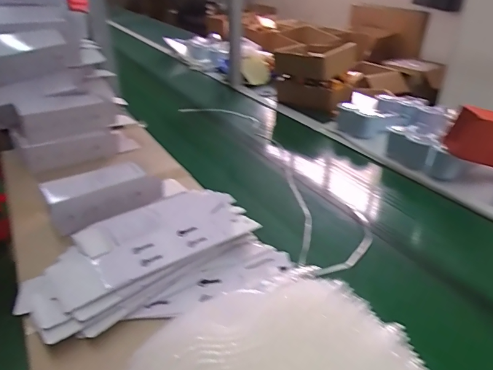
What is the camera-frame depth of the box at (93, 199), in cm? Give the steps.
Edges: (52, 220), (161, 179)
Actual span across the line of sight ≈ 20.7 cm
Span in pixels = √((161 − 52)² + (220 − 179)²) = 116 px
Focal length ≈ 380 px
Distance = focal length × actual span ÷ span in pixels = 380 × 20.7 ÷ 116 = 67.8 cm
